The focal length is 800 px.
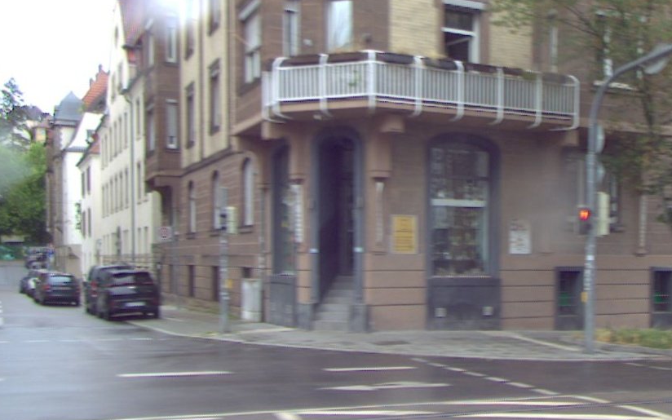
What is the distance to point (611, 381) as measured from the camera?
1104cm

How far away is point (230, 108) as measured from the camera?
21682 millimetres

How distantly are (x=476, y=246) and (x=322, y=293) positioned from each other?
413 centimetres

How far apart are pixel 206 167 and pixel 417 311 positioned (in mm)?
11721

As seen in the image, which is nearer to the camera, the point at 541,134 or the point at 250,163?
the point at 541,134

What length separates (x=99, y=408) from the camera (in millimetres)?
8514

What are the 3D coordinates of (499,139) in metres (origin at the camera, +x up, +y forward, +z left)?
(1.68, 20.11, -4.12)

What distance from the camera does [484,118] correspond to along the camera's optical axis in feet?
65.0

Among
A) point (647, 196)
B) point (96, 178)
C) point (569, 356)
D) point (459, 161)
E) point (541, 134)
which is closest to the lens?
point (569, 356)

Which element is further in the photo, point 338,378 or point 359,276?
point 359,276

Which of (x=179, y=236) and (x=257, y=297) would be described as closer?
(x=257, y=297)

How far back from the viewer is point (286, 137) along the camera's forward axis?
1938cm

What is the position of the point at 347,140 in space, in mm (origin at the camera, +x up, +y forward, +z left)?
(1615, 20107, -329)

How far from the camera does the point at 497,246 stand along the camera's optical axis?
786 inches

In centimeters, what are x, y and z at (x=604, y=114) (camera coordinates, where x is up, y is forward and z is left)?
(201, 1753, -591)

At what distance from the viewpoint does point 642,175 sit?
21565mm

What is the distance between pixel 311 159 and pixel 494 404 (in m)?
11.3

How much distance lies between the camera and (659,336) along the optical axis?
16.3 m

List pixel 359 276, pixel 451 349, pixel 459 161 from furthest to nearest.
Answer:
1. pixel 459 161
2. pixel 359 276
3. pixel 451 349

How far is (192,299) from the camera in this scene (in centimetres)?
3013

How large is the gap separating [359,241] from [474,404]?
389 inches

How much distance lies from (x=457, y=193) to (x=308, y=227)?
12.5ft

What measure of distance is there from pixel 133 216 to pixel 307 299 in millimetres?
27331
